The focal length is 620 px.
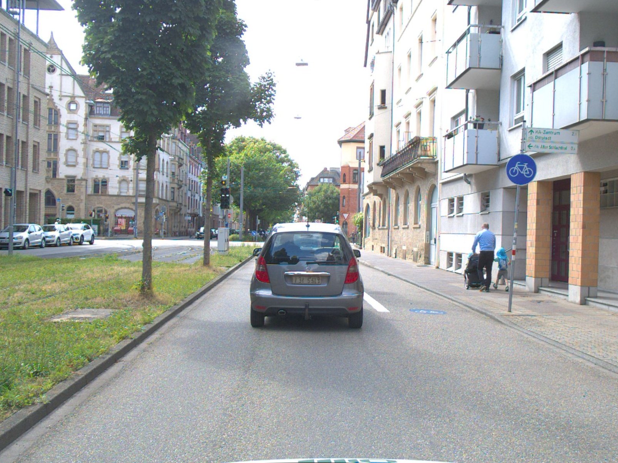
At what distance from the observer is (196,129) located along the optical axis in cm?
2031

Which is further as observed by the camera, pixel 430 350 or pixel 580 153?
pixel 580 153

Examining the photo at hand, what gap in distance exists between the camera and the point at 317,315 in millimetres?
9119

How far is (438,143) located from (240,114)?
10259mm

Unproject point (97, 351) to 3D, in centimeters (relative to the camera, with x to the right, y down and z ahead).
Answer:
(-237, 128, 702)

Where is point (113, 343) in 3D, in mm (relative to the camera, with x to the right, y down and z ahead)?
(-2320, 1271, 7433)

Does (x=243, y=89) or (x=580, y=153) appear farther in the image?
(x=243, y=89)

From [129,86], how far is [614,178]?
11511 mm

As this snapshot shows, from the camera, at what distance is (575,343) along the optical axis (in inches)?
360

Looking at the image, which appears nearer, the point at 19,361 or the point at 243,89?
the point at 19,361

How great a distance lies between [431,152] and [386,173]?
29.1 ft

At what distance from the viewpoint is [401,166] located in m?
32.0

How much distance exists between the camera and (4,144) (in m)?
43.0

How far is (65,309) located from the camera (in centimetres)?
1048

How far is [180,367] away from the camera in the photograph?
6883mm

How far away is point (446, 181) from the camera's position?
25.4 m

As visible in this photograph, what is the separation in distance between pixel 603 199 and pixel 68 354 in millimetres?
13715

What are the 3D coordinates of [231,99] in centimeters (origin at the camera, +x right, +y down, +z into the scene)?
(-245, -398, 1974)

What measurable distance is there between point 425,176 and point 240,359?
23.5 meters

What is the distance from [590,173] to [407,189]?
69.3 ft

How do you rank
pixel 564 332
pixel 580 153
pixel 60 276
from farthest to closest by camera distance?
pixel 60 276 → pixel 580 153 → pixel 564 332

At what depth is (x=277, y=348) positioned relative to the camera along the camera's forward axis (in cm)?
803

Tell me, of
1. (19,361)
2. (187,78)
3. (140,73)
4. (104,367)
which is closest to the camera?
(19,361)
